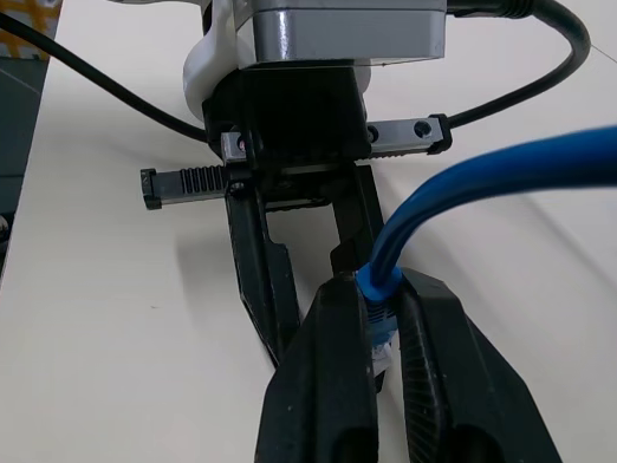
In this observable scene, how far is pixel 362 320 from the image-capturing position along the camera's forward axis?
7.5 cm

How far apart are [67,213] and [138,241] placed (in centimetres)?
3.7

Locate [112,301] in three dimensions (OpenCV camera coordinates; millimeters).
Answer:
(-72, 26, 175)

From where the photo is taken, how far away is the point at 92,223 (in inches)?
7.90

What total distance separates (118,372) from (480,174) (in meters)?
0.14

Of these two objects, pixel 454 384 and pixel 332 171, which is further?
pixel 332 171

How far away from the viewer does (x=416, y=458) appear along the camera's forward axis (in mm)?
69

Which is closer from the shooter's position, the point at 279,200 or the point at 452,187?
the point at 452,187

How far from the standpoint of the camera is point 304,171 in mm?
145

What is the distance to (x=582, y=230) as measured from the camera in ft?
0.70

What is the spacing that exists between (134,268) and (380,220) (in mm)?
99

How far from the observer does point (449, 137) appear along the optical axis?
6.42 inches

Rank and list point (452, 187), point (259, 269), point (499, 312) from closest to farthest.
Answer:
point (452, 187), point (259, 269), point (499, 312)

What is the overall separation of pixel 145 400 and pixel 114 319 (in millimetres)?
35

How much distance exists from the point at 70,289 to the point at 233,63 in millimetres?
108

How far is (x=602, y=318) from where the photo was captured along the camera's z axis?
18.1 cm

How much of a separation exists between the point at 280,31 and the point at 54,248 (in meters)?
0.15

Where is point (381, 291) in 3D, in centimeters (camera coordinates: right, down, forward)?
(1.4, 1.2, 9.0)

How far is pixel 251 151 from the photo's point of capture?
5.34 inches

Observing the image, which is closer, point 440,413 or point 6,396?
point 440,413

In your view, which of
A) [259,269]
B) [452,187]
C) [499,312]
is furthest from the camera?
[499,312]

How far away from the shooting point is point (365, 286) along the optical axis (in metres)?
0.09

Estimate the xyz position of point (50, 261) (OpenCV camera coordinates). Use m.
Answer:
(-0.102, 0.012, 0.187)
